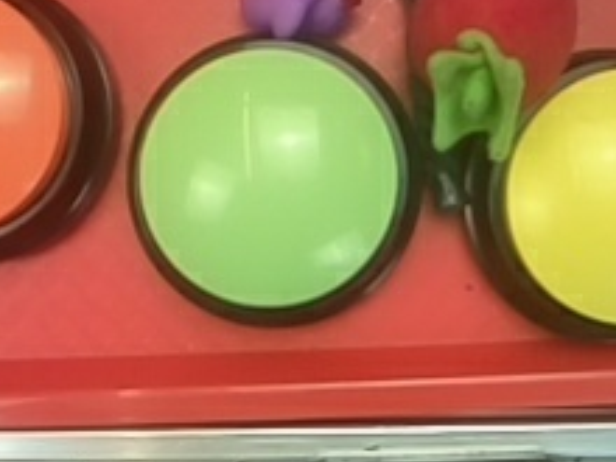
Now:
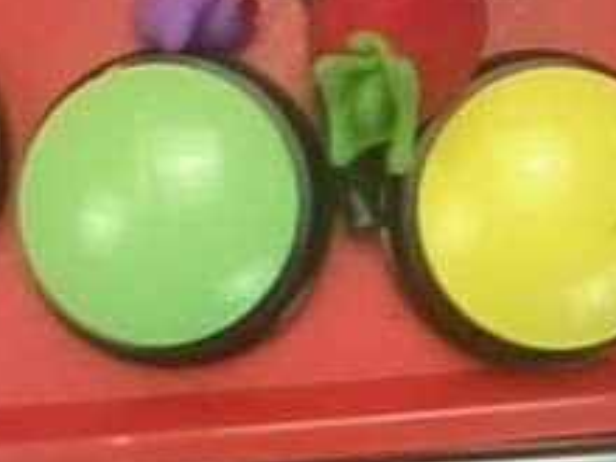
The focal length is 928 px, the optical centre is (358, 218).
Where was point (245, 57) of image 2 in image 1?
[344, 44]
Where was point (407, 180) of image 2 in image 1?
[498, 166]
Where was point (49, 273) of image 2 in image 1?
[162, 235]
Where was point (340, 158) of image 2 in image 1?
[441, 143]
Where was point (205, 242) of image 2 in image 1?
[312, 214]
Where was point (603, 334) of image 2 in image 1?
out of view
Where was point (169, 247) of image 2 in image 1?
[279, 218]
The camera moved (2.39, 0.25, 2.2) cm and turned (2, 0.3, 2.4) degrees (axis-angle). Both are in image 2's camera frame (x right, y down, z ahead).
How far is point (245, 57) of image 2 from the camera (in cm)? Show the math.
Same point in image 1: (344, 44)
Lens distortion: small
Corrected for the turn = (344, 44) rotated by (-2, -0.3, -2.4) degrees = (333, 78)
Parallax in x = 333 - 245 = 88 px
Pixels from centre = 333 - 358 = -25 px
Depth = (focal length * move right - pixels from centre * move ahead) / parallax = (928 * 2.39 - (-25) * 2.2) / 88 = (2217.92 - (-55)) / 88 = 2272.92 / 88 = 25.8 cm
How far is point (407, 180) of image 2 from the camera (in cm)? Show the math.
Same point in image 1: (498, 166)
Lens distortion: small
Corrected for the turn = (498, 166) rotated by (-2, -0.3, -2.4) degrees = (491, 193)
Parallax in x = 491 - 407 = 84 px
Pixels from centre = 491 - 358 = 133 px
Depth = (focal length * move right - pixels from centre * move ahead) / parallax = (928 * 2.39 - 133 * 2.2) / 84 = (2217.92 - 292.6) / 84 = 1925.32 / 84 = 22.9 cm
